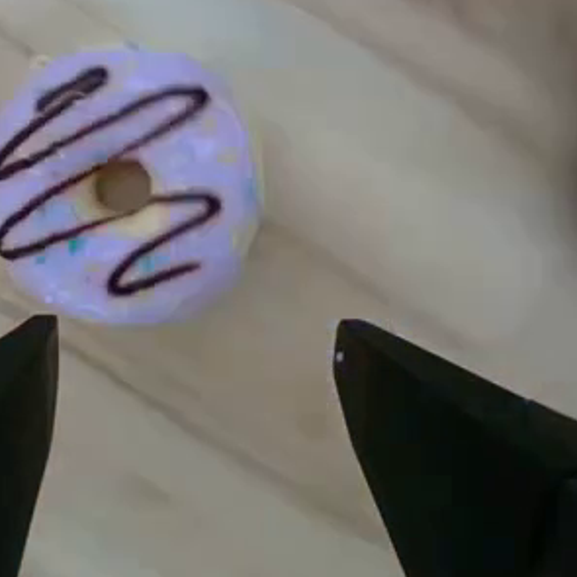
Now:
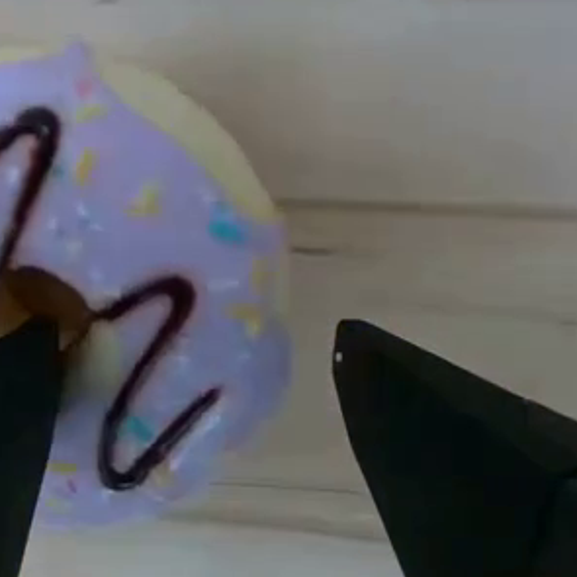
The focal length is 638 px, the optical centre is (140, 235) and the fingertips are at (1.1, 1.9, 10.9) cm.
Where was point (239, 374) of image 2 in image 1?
[215, 262]
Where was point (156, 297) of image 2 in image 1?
[199, 201]
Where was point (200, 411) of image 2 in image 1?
[185, 272]
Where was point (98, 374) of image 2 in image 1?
[144, 225]
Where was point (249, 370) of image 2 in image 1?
[220, 262]
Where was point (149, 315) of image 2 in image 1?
[190, 209]
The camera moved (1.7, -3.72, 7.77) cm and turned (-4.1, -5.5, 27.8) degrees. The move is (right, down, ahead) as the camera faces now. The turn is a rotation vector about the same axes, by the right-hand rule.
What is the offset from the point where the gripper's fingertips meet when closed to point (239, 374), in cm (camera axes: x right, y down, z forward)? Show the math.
In image 1: (215, 262)
Lens distortion: small
With the camera's turn undone = (215, 262) rotated by (4.1, 5.5, -27.8) degrees = (269, 165)
Disparity in y = 165 − 374 = -209 px
Pixels from centre = 165 − 235 = -70 px
Depth = (focal length × move down − pixels from centre × move ahead) ÷ disparity = (638 × (-3.72) − (-70) × 7.77) ÷ (-209) = (-2373.36 − (-543.9)) ÷ (-209) = -1829.46 ÷ (-209) = 8.8 cm
Right of the camera = (x − centre x) × depth ÷ focal length = (239 − 140) × 8.8 ÷ 638 = 1.4 cm
Down from the camera = (y − centre y) × depth ÷ focal length = (374 − 235) × 8.8 ÷ 638 = 1.9 cm
Offset = (right, down, depth) − fingertips = (1.4, 1.9, 8.8) − (1.1, 1.9, 10.9) = (0.3, 0.0, -2.1) cm
If I closed now, would that point be between the fingertips? yes
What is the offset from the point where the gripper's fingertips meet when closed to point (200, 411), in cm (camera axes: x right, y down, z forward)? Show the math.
In image 1: (185, 272)
Lens distortion: small
With the camera's turn undone = (185, 272) rotated by (4.1, 5.5, -27.8) degrees = (246, 188)
Disparity in y = 188 − 411 = -223 px
Pixels from centre = 188 − 235 = -47 px
Depth = (focal length × move down − pixels from centre × move ahead) ÷ disparity = (638 × (-3.72) − (-47) × 7.77) ÷ (-223) = (-2373.36 − (-365.19)) ÷ (-223) = -2008.17 ÷ (-223) = 9.0 cm
Right of the camera = (x − centre x) × depth ÷ focal length = (200 − 140) × 9.0 ÷ 638 = 0.8 cm
Down from the camera = (y − centre y) × depth ÷ focal length = (411 − 235) × 9.0 ÷ 638 = 2.5 cm
Offset = (right, down, depth) − fingertips = (0.8, 2.5, 9.0) − (1.1, 1.9, 10.9) = (-0.3, 0.6, -1.9) cm
If I closed now, would that point be between the fingertips? yes
